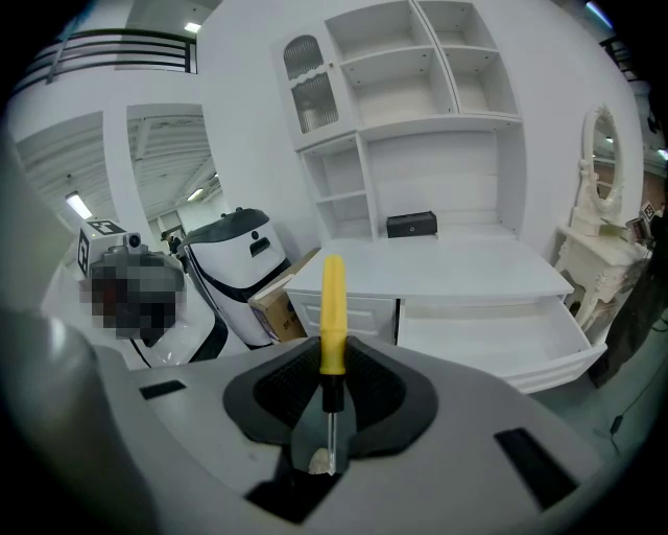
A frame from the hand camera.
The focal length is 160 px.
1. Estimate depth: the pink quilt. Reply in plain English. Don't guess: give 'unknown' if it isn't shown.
unknown
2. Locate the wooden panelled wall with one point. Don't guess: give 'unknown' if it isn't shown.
unknown
